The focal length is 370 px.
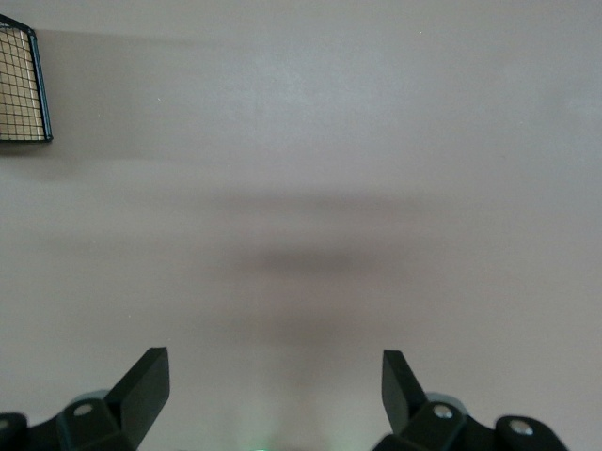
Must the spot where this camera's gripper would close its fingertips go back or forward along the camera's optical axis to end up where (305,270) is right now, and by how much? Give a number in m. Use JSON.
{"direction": "forward", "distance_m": 0.436}

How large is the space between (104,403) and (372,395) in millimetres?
628

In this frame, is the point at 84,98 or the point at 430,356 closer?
the point at 84,98

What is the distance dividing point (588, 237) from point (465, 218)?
0.205m

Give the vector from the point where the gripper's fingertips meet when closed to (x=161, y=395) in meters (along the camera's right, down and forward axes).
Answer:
(-0.045, 0.006, -0.023)

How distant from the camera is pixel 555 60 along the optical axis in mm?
518

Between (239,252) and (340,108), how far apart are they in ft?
0.902

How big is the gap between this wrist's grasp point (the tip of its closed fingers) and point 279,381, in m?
0.536

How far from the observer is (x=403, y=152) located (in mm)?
552

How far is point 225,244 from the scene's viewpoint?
591 millimetres

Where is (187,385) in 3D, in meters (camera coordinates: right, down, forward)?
(-0.210, 0.288, 0.657)

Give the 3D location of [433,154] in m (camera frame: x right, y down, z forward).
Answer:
(0.198, -0.110, 0.553)

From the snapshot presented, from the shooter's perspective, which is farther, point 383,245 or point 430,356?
point 430,356

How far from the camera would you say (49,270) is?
0.605 meters

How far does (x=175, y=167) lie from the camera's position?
0.562 metres

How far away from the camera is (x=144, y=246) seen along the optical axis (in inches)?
23.37

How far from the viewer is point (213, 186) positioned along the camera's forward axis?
56.8 centimetres

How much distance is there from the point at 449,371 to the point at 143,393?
25.15 inches

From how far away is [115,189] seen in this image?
571 mm

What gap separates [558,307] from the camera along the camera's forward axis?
0.612 metres

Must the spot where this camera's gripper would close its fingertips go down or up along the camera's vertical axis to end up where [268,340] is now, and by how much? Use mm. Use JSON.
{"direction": "down", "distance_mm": 138}

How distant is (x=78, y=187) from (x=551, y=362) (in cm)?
85.3

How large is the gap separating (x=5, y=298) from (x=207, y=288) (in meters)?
0.351

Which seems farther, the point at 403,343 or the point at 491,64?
the point at 403,343

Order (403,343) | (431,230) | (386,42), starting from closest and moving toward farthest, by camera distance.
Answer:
(386,42) < (431,230) < (403,343)

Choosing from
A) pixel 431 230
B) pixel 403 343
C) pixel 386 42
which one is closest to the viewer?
pixel 386 42

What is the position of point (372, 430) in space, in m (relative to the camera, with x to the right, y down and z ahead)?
(0.129, 0.383, 0.677)
